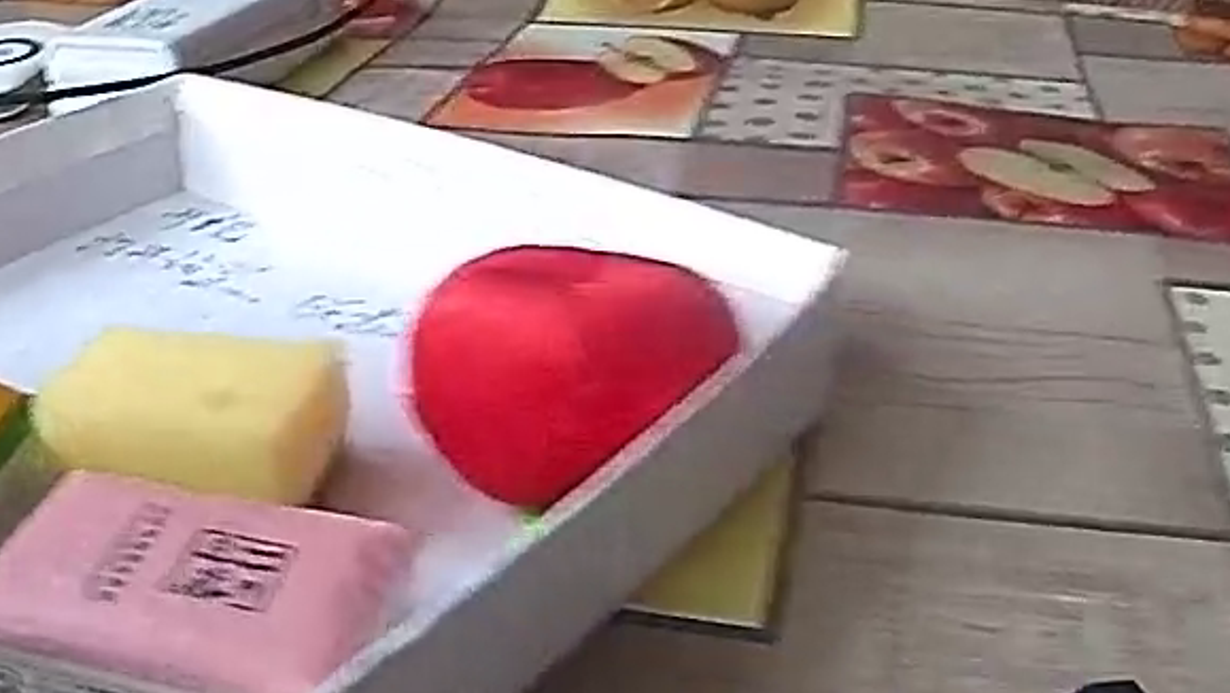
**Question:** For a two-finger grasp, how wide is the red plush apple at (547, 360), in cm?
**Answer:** Maybe 5.8 centimetres.

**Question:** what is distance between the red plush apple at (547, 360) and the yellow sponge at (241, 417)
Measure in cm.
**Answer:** My estimate is 6.3 centimetres.

